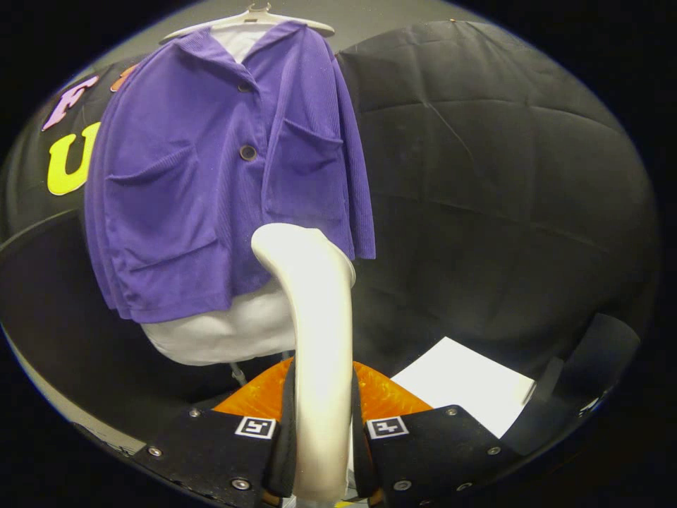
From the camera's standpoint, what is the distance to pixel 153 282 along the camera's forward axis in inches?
8.08

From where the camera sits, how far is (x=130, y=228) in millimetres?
190

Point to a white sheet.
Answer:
(464, 387)

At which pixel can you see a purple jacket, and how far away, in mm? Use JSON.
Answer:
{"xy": [217, 183], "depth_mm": 228}

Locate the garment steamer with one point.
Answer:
(319,339)

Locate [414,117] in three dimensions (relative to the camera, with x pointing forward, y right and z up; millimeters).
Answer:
(574, 244, 490)

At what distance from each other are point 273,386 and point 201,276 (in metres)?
0.193

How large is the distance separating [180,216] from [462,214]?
2.084ft

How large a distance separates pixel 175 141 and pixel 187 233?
13.6 centimetres

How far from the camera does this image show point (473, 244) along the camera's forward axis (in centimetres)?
56.4

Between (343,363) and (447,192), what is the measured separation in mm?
626

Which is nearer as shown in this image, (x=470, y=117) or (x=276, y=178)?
(x=276, y=178)

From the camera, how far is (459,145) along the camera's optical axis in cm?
50.6

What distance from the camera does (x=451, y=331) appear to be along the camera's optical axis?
66.7 centimetres

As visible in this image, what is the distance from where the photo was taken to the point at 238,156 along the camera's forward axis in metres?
0.233

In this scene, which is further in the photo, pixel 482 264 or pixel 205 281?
pixel 482 264

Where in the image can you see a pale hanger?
(249, 18)

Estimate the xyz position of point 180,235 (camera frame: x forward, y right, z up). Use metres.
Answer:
(0.223, -0.183, 0.027)

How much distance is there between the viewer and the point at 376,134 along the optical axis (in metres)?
0.703

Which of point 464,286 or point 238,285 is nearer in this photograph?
point 238,285

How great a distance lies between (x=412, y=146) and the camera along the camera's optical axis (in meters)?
0.615

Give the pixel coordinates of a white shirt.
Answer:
(217, 331)
